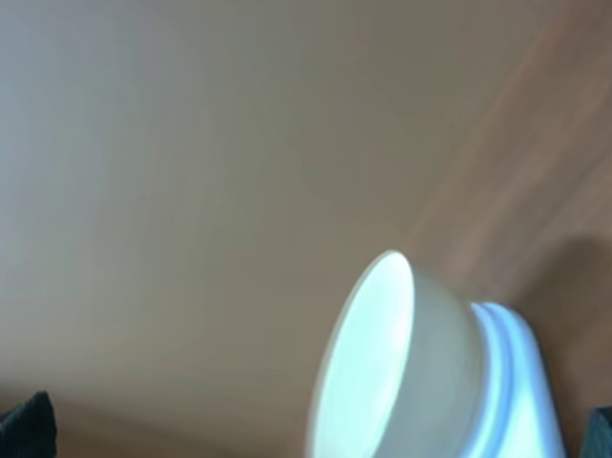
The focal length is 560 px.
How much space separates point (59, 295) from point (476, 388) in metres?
0.743

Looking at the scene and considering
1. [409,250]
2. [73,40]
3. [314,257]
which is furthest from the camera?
[314,257]

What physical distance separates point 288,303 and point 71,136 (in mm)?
374

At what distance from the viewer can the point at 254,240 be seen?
76.7 cm

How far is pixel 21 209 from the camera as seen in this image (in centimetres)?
78.2

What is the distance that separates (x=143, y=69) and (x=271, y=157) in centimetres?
17.4

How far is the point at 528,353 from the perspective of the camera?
341 mm

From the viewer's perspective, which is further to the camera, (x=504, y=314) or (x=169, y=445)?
(x=169, y=445)

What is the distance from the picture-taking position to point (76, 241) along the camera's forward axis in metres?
0.808

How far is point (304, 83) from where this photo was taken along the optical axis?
0.612m

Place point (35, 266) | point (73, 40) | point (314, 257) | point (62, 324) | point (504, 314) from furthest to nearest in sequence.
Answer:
point (62, 324), point (35, 266), point (314, 257), point (73, 40), point (504, 314)

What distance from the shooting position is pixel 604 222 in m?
0.342

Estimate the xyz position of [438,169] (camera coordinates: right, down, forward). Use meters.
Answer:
(0.158, -0.070, 0.659)

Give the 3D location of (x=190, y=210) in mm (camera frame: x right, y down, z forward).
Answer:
(-152, -24, 747)

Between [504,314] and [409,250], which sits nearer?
[504,314]

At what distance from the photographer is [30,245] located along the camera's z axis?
824 millimetres

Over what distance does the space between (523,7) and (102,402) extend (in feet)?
3.178

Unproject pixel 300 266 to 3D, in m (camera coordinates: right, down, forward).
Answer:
(-0.006, 0.052, 0.786)

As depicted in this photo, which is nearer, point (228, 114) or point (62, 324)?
point (228, 114)

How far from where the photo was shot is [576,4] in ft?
1.586

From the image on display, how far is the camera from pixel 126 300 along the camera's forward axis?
0.878 metres

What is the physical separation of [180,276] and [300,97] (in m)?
0.348

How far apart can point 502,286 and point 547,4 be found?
288 millimetres
